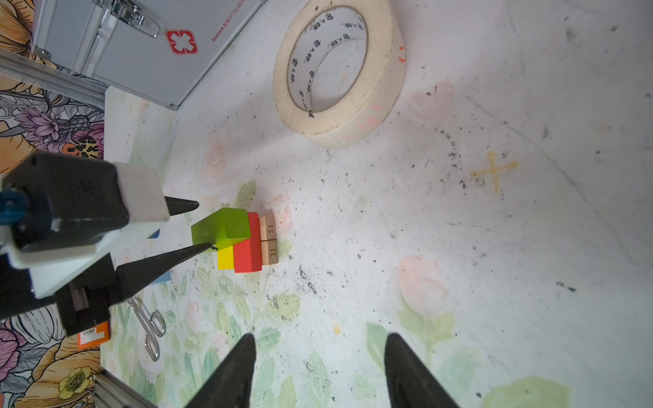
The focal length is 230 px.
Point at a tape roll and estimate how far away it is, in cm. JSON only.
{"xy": [330, 23], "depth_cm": 20.1}
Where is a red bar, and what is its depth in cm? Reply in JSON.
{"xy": [246, 250], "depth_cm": 24.4}
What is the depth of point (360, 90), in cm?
17.0
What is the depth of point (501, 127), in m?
0.15
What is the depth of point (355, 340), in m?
0.20
